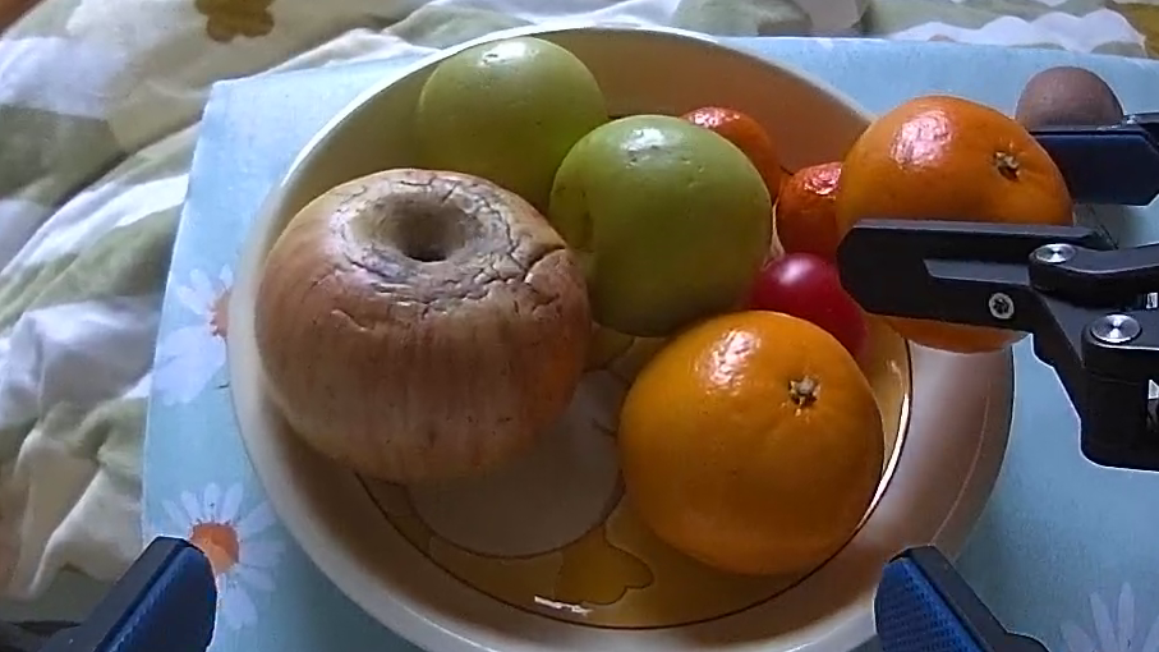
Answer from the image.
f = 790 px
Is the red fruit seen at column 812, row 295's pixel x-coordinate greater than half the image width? Yes
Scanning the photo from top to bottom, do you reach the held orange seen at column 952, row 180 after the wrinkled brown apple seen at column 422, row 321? No
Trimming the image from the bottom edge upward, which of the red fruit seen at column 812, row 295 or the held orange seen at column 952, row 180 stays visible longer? The held orange
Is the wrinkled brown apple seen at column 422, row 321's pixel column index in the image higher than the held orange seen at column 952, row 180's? No
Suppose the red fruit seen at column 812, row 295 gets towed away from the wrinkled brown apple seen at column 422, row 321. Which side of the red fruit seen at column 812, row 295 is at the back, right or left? Left
